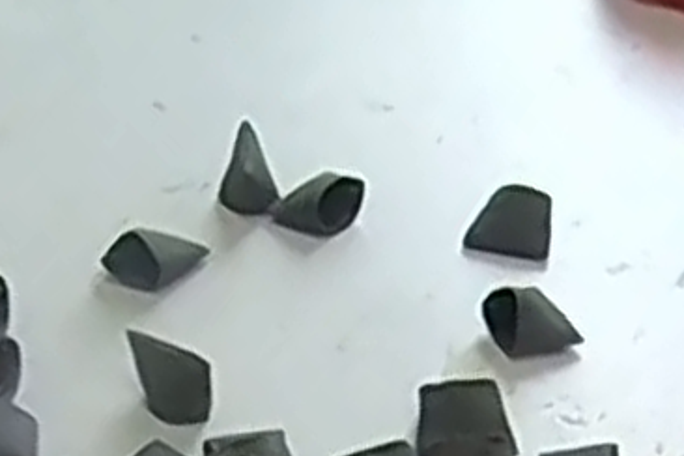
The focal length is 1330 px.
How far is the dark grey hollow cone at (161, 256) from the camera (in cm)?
66.0
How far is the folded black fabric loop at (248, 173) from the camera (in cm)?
70.1
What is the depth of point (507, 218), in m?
0.670
